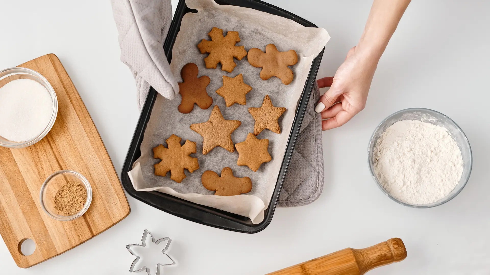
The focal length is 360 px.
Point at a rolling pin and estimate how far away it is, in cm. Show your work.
Location: (351, 260)
Edges: (268, 274), (406, 250)
Span in pixels = sqrt((406 - 268)**2 + (274 - 250)**2) = 140 px
Real span ~ 19.8 cm
Distance = focal length * real span / span in pixels = 360 * 19.8 / 140 = 50.9 cm
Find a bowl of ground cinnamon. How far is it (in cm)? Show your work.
Location: (65, 195)
Edges: (41, 207), (89, 183)
Span in pixels = sqrt((89 - 41)**2 + (207 - 183)**2) = 54 px
Real span ~ 8.3 cm
Distance = focal length * real span / span in pixels = 360 * 8.3 / 54 = 55.3 cm
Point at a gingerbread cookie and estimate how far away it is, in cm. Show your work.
Location: (226, 183)
Edges: (201, 178), (251, 187)
Span in pixels = sqrt((251 - 201)**2 + (187 - 178)**2) = 51 px
Real span ~ 7.8 cm
Distance = focal length * real span / span in pixels = 360 * 7.8 / 51 = 55.1 cm
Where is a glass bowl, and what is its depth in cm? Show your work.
Location: (434, 121)
Edges: (379, 124), (470, 168)
Span in pixels = sqrt((470 - 379)**2 + (168 - 124)**2) = 101 px
Real span ~ 15.7 cm
Distance = focal length * real span / span in pixels = 360 * 15.7 / 101 = 56.0 cm
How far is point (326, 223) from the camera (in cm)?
59.0
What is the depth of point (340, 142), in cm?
60.4
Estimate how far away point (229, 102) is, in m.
0.573
